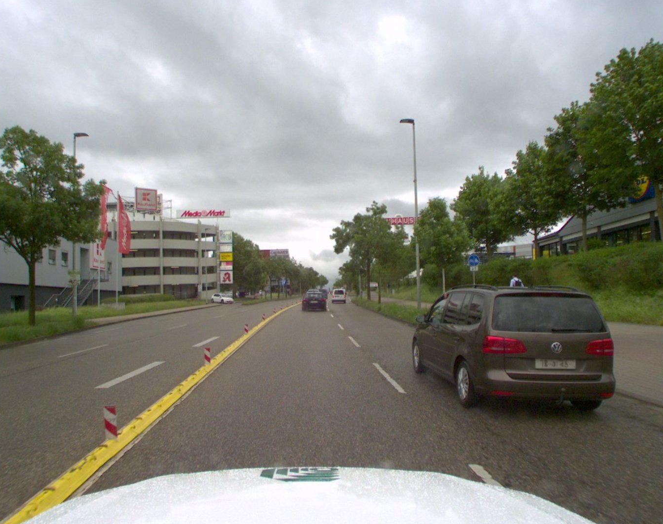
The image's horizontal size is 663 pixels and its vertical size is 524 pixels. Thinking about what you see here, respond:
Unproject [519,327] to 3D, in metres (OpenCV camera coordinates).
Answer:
(2.15, 0.77, 5.70)

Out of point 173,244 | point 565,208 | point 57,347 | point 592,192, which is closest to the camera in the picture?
point 57,347

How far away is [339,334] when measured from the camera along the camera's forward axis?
1674cm

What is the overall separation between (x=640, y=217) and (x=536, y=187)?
7296 mm

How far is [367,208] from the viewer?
4873 cm

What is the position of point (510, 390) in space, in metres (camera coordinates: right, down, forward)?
(1.90, 1.38, 5.25)

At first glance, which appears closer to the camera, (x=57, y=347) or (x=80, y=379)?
(x=80, y=379)

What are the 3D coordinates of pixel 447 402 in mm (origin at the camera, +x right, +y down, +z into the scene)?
(1522, 1875, 6453)

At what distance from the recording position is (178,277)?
7632cm

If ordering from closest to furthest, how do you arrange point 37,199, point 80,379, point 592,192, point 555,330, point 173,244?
point 555,330 < point 80,379 < point 37,199 < point 592,192 < point 173,244

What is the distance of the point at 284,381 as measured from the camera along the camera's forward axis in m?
7.88

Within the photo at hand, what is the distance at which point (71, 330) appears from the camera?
2113 centimetres

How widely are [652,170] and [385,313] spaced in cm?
1571

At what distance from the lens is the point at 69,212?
20.1m

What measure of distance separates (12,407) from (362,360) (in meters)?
6.56

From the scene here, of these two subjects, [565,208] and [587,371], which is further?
[565,208]

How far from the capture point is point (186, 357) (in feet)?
35.9

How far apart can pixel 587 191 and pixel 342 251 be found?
2318 centimetres

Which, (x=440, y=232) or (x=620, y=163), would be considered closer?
(x=440, y=232)

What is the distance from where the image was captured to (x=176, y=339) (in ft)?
51.8

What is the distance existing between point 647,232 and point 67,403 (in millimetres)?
48834

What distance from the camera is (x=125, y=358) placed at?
36.7ft

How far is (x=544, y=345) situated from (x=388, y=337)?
11.1 metres
